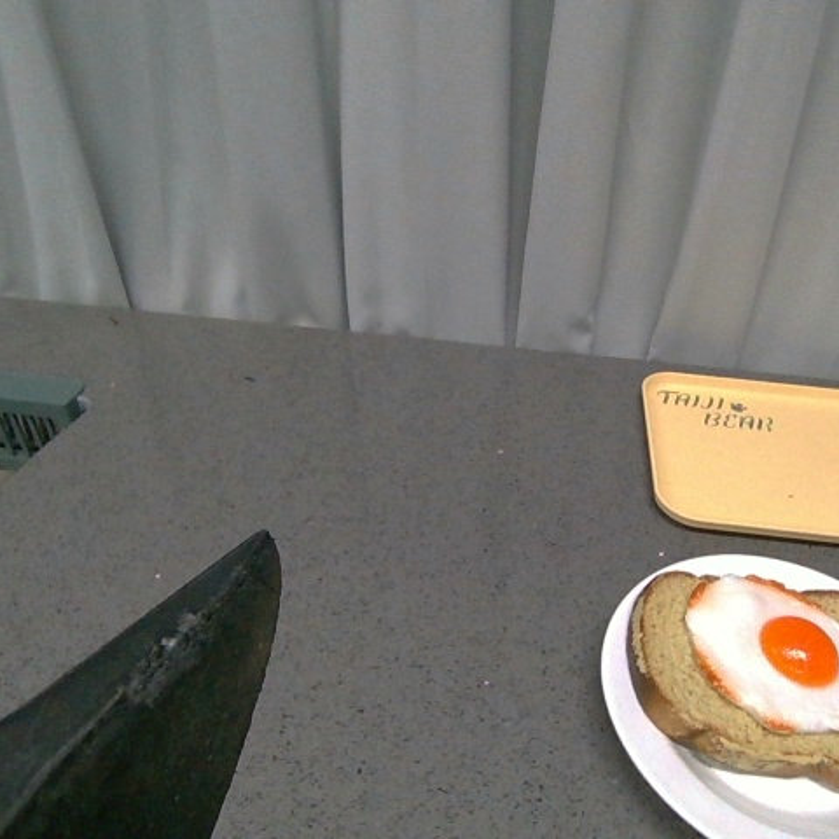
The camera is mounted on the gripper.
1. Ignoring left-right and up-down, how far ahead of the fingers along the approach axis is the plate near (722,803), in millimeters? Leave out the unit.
116
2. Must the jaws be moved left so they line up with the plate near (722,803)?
no
